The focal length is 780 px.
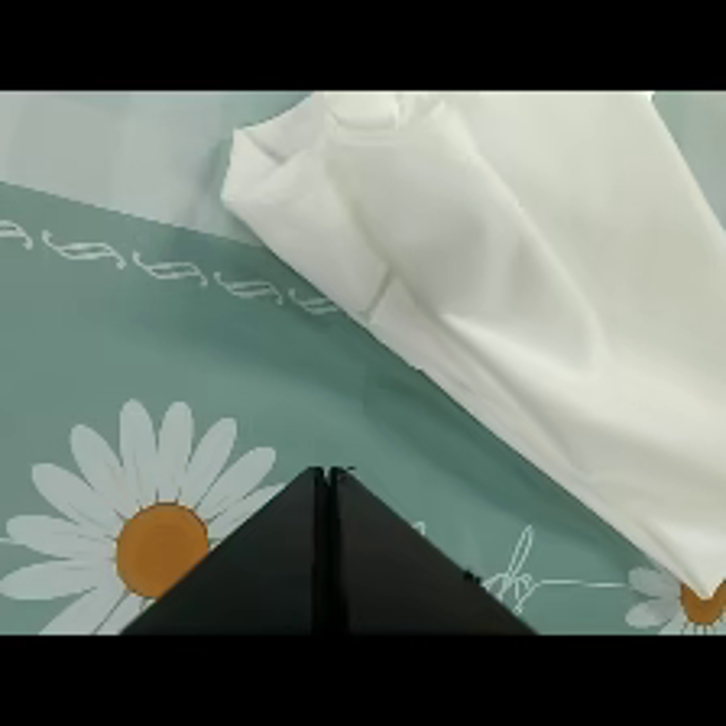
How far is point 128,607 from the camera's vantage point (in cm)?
29.8

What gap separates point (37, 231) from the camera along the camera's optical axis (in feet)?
0.97

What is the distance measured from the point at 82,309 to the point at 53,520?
0.08 metres

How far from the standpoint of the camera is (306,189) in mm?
340

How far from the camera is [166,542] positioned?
1.003 ft

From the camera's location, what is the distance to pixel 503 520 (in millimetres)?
383

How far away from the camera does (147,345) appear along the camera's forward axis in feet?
1.02

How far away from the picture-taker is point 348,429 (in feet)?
1.14

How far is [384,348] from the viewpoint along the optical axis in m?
0.36

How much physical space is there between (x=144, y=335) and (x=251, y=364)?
1.82 inches

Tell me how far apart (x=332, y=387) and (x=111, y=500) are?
0.11 m

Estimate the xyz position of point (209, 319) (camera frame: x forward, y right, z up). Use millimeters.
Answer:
(324, -54, 24)

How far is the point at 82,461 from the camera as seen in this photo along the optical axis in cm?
29.5

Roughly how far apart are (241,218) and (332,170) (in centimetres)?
4.6

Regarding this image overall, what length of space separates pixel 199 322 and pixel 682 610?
0.31 meters

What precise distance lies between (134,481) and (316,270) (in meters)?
0.12

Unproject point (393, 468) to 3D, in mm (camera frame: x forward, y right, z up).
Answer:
(357, 25, -42)

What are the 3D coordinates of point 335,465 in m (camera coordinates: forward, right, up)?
(0.343, -0.001, -0.039)
